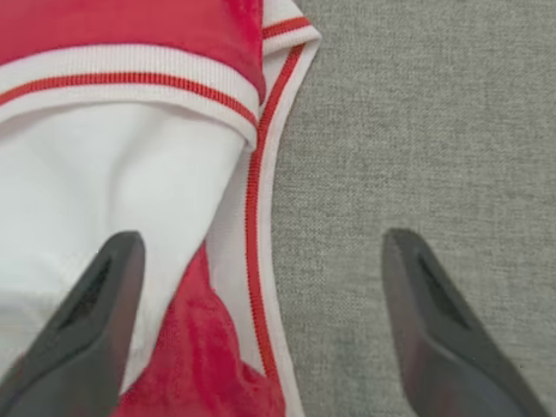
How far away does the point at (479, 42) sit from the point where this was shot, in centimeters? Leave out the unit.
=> 19.1
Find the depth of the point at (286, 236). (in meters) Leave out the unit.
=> 0.170
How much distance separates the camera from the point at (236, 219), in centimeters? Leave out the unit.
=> 16.2
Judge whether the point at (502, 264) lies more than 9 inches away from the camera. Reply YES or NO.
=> NO
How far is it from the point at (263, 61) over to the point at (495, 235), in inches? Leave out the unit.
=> 3.4
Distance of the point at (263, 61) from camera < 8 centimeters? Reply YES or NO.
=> NO
